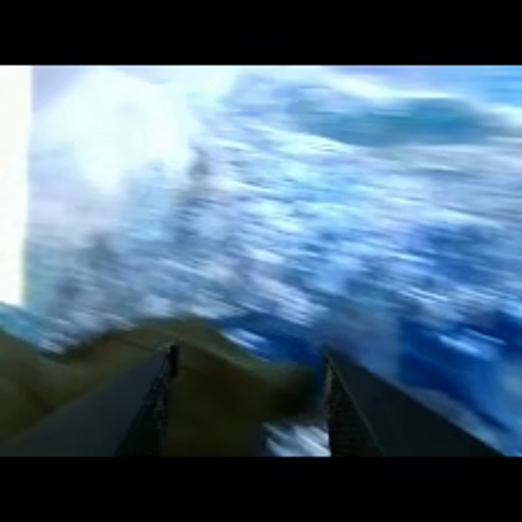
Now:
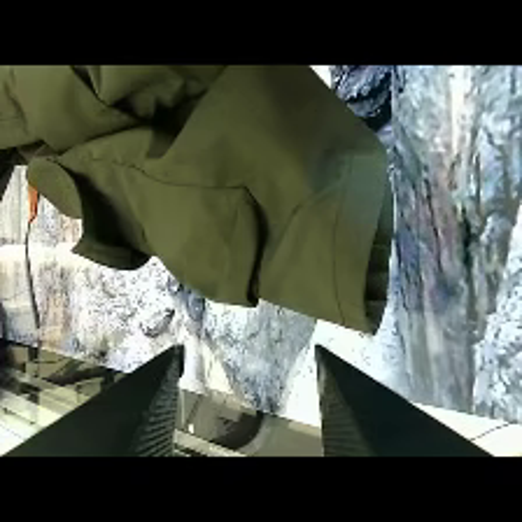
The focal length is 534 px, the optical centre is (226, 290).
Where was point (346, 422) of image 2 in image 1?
on the gripper
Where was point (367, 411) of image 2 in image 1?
on the gripper
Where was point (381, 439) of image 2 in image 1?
on the gripper
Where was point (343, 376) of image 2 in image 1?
on the gripper
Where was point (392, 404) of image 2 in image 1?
on the gripper
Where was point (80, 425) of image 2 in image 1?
on the gripper
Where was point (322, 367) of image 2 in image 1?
on the gripper
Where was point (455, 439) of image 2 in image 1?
on the gripper
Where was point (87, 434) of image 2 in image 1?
on the gripper
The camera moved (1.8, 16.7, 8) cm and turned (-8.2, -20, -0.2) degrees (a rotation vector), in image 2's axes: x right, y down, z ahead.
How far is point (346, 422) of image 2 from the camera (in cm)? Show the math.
Same point in image 1: it moves with the camera, so can't triangulate
Estimated depth: about 13.0 cm
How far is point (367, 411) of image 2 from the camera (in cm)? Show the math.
Same point in image 1: it moves with the camera, so can't triangulate
Estimated depth: about 11.9 cm
